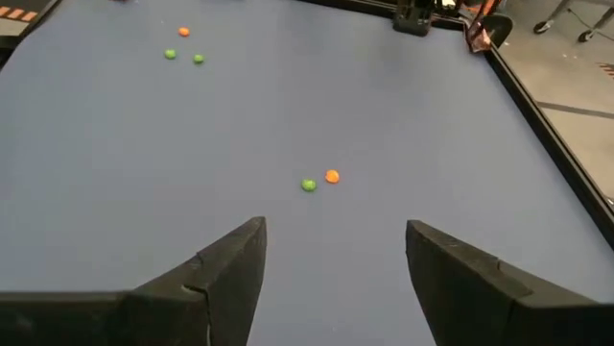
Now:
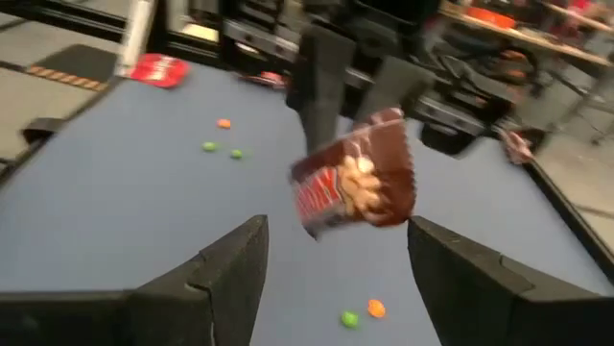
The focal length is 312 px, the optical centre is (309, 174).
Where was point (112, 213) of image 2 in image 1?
[88, 117]
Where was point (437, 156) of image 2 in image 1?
[399, 49]
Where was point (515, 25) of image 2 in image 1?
out of view
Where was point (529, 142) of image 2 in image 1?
[493, 31]
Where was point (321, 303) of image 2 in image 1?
[284, 174]
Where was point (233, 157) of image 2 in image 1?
[195, 62]
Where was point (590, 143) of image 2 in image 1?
[576, 40]
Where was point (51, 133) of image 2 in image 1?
[11, 50]
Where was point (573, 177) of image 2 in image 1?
[554, 77]
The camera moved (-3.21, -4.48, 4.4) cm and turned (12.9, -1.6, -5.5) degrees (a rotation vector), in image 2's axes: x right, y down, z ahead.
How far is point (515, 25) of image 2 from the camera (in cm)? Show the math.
In image 1: out of view, so can't triangulate
Depth ≈ 274.5 cm
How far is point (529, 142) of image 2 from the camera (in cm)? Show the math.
In image 1: (493, 31)
Lens distortion: small
Without the rotation = (493, 31) rotated by (-12.9, 1.6, 5.5) degrees = (501, 125)
Shift in x = 501 − 529 = -28 px
Pixels from centre = 501 − 309 = 192 px
Depth = (focal length × move right − pixels from centre × move ahead) ÷ shift = (312 × (-3.21) − 192 × 4.4) ÷ (-28) = (-1001.52 − 844.8) ÷ (-28) = -1846.32 ÷ (-28) = 65.9 cm
